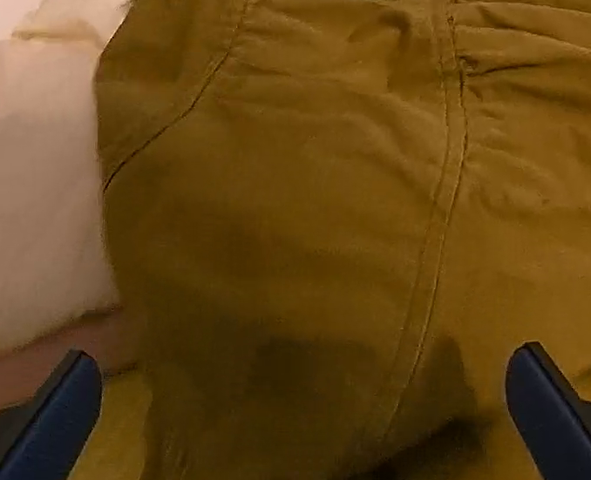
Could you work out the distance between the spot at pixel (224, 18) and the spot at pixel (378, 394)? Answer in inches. Approx. 6.3 inches.
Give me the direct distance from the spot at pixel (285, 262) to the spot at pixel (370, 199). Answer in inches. Approx. 1.3 inches.
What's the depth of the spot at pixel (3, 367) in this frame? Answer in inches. Approx. 7.1 inches.
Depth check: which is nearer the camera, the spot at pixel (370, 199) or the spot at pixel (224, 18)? The spot at pixel (370, 199).
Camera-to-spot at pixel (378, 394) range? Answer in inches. Approx. 5.2 inches.
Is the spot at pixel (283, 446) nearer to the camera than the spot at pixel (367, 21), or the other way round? The spot at pixel (283, 446).
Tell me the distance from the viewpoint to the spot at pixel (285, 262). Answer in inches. Approx. 5.9 inches.
